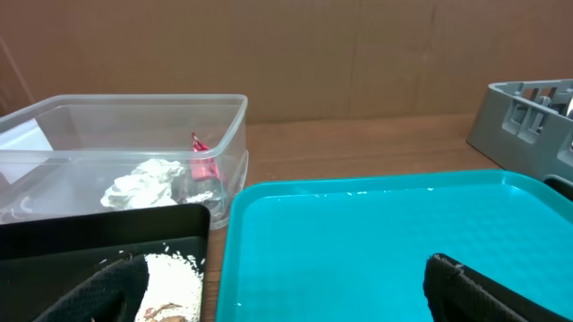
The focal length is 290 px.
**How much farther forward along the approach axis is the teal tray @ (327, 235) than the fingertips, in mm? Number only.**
190

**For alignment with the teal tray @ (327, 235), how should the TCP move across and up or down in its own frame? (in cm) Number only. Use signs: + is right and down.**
[+4.5, +14.9]

